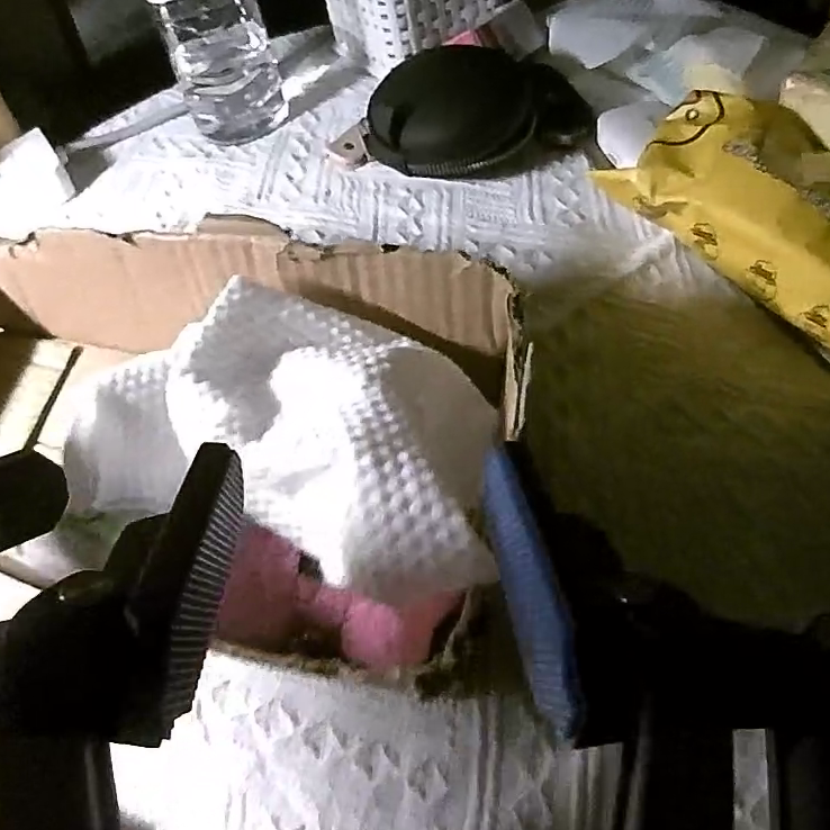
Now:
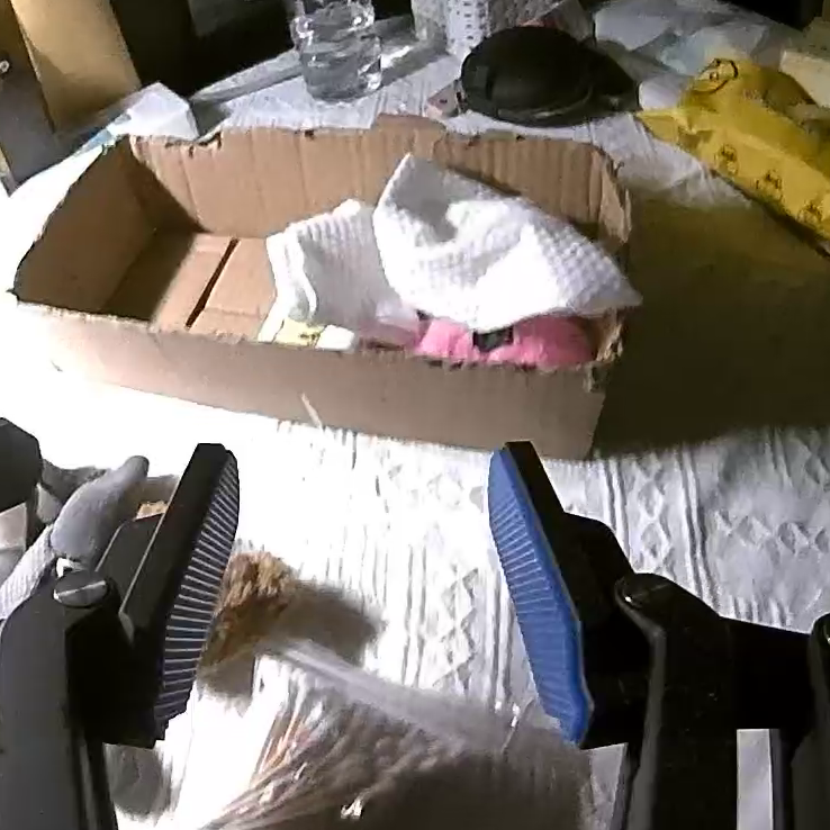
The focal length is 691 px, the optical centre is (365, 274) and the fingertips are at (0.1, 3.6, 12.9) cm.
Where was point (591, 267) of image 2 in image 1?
[421, 514]
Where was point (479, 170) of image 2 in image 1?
[339, 289]
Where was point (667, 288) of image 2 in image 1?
[606, 442]
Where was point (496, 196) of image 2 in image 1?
[349, 339]
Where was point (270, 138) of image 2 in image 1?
[89, 244]
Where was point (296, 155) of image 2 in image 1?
[119, 262]
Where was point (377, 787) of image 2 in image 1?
out of view
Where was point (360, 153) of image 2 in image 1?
[189, 263]
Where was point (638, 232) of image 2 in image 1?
[576, 350]
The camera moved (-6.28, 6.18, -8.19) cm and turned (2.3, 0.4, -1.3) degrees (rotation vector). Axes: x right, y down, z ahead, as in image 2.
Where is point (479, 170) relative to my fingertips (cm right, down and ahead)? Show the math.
Same point in image 1: (339, 289)
Lens distortion: small
Without the rotation = (339, 289) rotated by (-2.3, -0.4, 1.3) degrees = (333, 316)
Parallax in x = 333 - 479 = -146 px
Pixels from centre = 333 - 365 = -32 px
Depth = (focal length * move right - pixels from centre * move ahead) / parallax = (691 * (-6.28) - (-32) * (-8.19)) / (-146) = (-4339.48 - 262.08) / (-146) = -4601.56 / (-146) = 31.5 cm
Right of the camera = (x - centre x) * depth / focal length = (479 - 365) * 31.5 / 691 = 5.2 cm
Down from the camera = (y - centre y) * depth / focal length = (170 - 274) * 31.5 / 691 = -4.7 cm
From the fingertips = (right, down, depth) - fingertips = (5.2, -4.7, 31.5) - (0.1, 3.6, 12.9) = (5.1, -8.3, 18.6) cm
Between the fingers? no
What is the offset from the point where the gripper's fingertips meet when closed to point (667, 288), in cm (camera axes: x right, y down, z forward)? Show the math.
Same point in image 1: (606, 442)
Lens distortion: large, but it mostly cancels out here
Without the rotation = (606, 442) rotated by (-2.3, -0.4, 1.3) degrees = (599, 477)
Parallax in y = 477 - 288 = 189 px
Pixels from centre = 477 - 274 = 203 px
Depth = (focal length * move down - pixels from centre * move ahead) / parallax = (691 * 6.18 - 203 * (-8.19)) / 189 = (4270.38 - (-1662.57)) / 189 = 5932.95 / 189 = 31.4 cm
Right of the camera ~ 14.7 cm
Down from the camera ~ 0.7 cm
From the fingertips = (right, down, depth) - fingertips = (14.7, 0.7, 31.4) - (0.1, 3.6, 12.9) = (14.6, -2.9, 18.5) cm
Between the fingers? no
